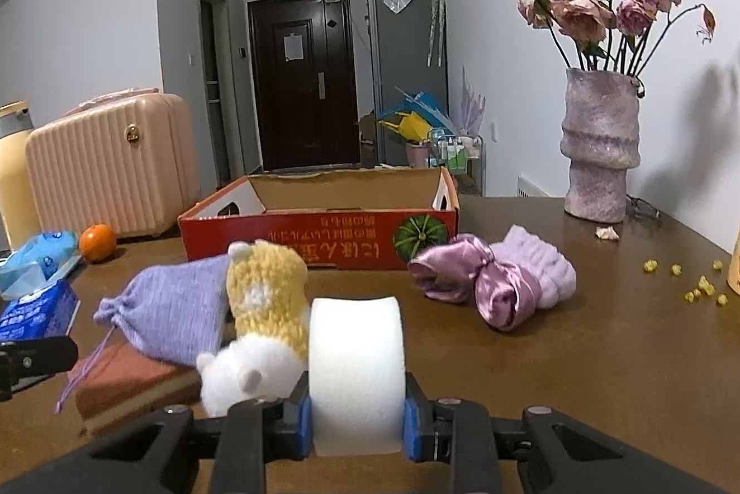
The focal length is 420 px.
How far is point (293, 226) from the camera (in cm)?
45.4
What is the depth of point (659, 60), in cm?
55.8
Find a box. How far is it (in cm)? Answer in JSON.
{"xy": [345, 220], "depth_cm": 44.3}
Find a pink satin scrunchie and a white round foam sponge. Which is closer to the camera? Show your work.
Pink satin scrunchie: at (460, 267), depth ≈ 36.4 cm
White round foam sponge: at (357, 366), depth ≈ 11.7 cm
Compare the depths: 11.7 < 36.4
Closer to the camera: white round foam sponge
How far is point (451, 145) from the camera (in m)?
1.94
